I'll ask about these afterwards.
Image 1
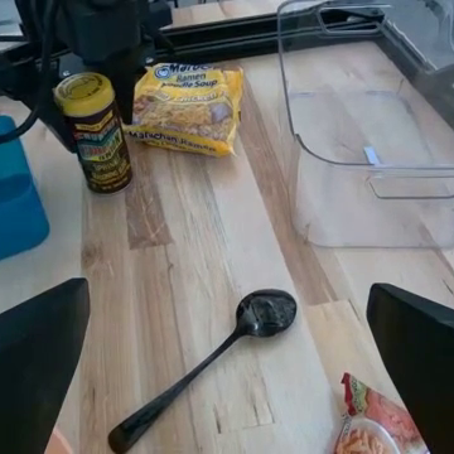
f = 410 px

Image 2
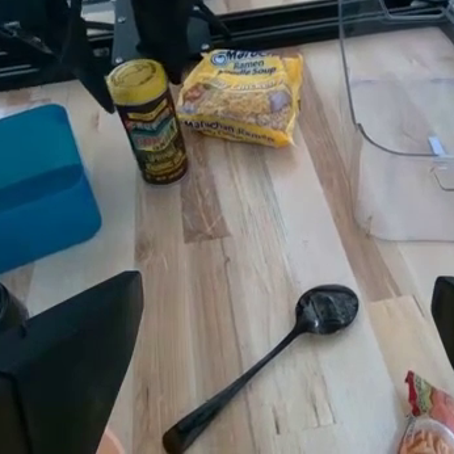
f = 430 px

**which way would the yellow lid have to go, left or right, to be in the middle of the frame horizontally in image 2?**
right

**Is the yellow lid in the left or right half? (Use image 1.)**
left

